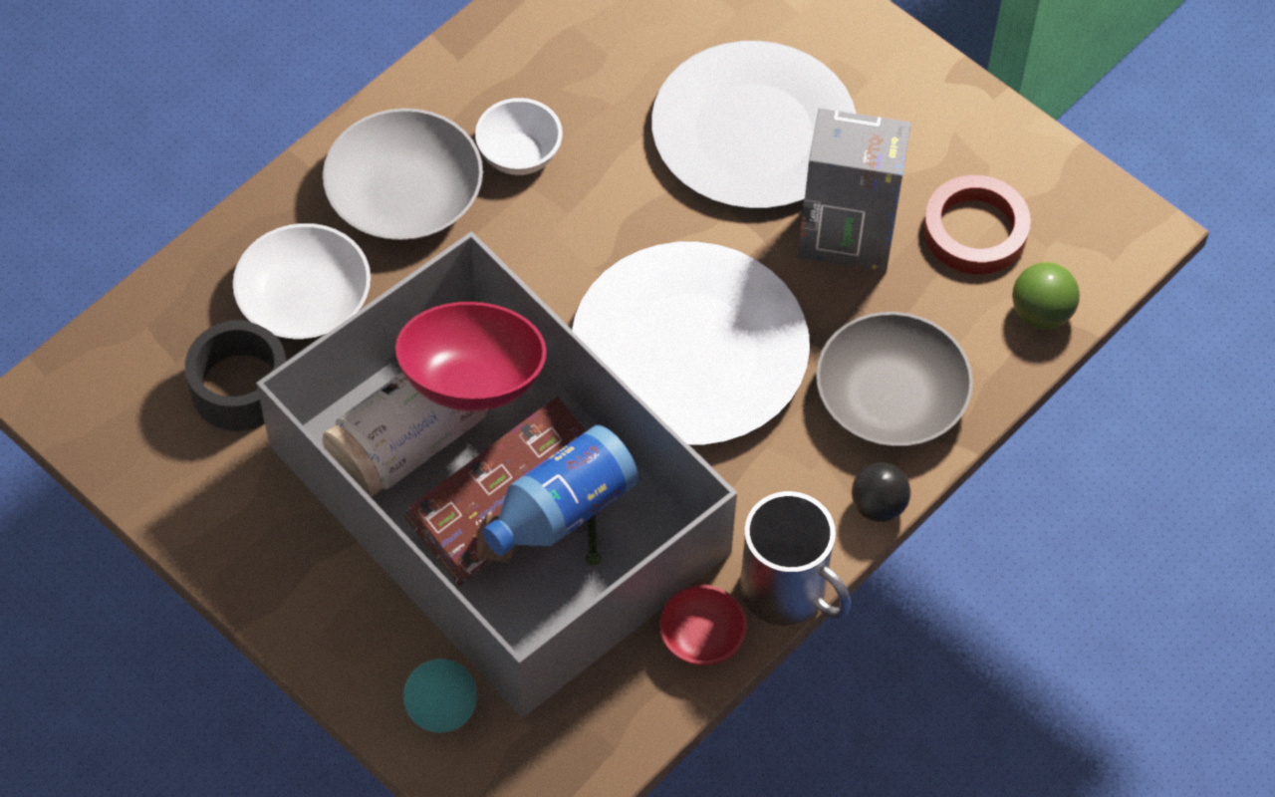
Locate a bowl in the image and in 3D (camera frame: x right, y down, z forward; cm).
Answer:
[702, 625], at (6.1, 21.2, 257.7)

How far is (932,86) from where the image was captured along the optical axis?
290.5 centimetres

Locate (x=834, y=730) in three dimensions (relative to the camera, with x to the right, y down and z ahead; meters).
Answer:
(0.234, 0.395, 3.276)

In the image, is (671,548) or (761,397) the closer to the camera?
(671,548)

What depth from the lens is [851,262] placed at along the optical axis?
278.1cm

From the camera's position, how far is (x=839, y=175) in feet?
8.721

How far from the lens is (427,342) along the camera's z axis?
2615 millimetres

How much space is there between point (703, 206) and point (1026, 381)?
0.377 m

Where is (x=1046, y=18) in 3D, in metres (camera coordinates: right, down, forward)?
(0.510, -0.474, 3.442)

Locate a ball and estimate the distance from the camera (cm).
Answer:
(1046, 295), 270.1 cm

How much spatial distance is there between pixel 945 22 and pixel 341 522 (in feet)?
5.005

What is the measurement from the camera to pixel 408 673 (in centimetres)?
255.3

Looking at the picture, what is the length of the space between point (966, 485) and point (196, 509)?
45.75 inches

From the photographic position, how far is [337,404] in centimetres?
269.5

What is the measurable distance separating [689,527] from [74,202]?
1.445m

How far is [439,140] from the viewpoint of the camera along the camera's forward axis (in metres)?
2.839

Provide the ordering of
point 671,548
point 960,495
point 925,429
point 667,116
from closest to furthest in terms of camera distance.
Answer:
point 671,548 → point 925,429 → point 667,116 → point 960,495

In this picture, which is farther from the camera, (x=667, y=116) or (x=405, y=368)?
(x=667, y=116)

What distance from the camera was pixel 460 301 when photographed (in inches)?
107.64
